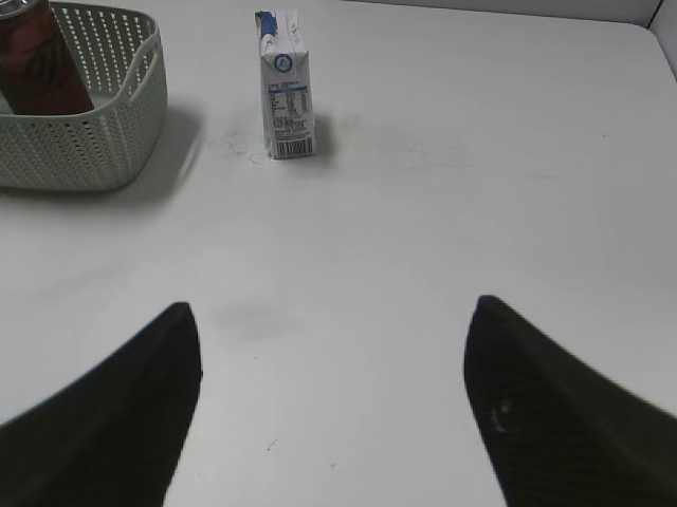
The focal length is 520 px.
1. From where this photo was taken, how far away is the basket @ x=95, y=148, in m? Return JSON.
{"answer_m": 0.407}
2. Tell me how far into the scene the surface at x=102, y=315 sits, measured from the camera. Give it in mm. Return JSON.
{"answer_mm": 375}
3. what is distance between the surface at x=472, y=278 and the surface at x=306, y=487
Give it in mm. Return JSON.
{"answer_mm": 191}
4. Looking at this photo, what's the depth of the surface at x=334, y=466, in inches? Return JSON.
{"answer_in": 12.1}
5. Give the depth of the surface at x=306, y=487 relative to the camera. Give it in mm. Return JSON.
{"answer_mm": 301}
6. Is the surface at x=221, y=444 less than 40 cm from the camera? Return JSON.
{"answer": true}
